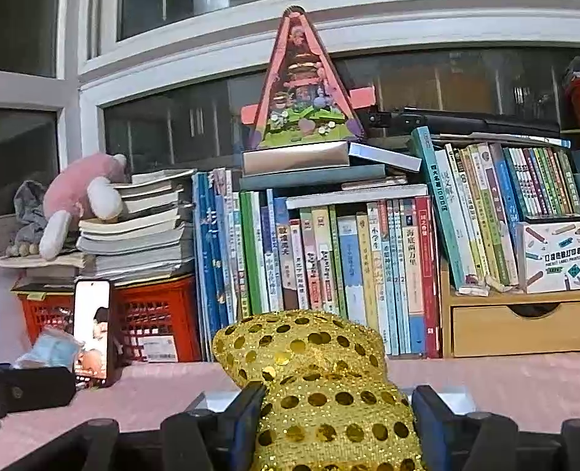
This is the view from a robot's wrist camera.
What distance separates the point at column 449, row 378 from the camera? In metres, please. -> 0.524
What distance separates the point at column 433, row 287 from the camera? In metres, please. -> 0.602
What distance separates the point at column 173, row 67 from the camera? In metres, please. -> 0.885
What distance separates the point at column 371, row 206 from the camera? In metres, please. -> 0.645
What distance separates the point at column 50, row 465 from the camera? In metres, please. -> 0.071
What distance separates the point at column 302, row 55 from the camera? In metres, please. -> 0.711
